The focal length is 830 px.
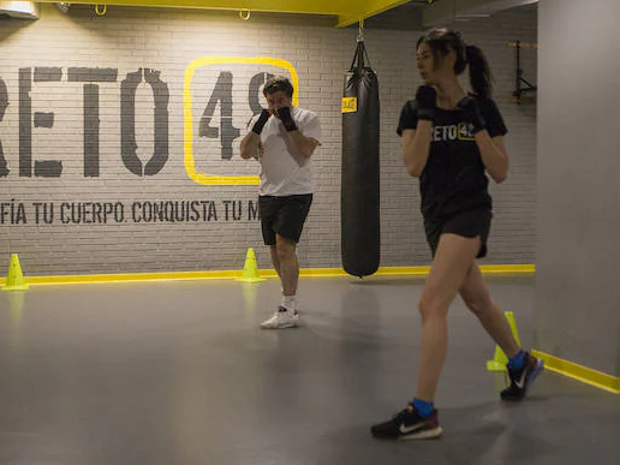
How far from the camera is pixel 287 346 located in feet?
18.0

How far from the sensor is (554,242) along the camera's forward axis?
16.2 ft

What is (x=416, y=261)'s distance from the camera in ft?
32.5

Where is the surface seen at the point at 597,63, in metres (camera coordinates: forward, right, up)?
(4.53, 1.55, 0.92)

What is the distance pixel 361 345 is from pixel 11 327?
2657 millimetres

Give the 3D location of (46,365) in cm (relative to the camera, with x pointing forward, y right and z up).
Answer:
(491, -157, -79)

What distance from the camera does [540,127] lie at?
5.09 metres

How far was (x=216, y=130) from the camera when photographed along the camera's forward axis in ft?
30.2

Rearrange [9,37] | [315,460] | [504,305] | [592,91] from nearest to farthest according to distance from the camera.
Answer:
[315,460] < [592,91] < [504,305] < [9,37]

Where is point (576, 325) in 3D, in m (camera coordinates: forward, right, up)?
(4.77, 1.50, -0.52)

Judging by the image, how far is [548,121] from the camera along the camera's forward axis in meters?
5.01

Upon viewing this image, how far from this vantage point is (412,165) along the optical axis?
3.44 meters

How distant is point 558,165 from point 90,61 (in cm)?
565

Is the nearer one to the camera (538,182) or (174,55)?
(538,182)

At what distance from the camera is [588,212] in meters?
4.65

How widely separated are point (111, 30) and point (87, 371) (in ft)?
17.0

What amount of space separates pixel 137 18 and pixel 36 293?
3187mm

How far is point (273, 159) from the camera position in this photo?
5.96 metres

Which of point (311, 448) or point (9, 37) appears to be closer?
point (311, 448)

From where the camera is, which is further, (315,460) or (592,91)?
(592,91)

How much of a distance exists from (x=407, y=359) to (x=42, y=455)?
2.48 meters

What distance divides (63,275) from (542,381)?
5779mm

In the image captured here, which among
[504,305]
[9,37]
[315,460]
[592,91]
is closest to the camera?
[315,460]
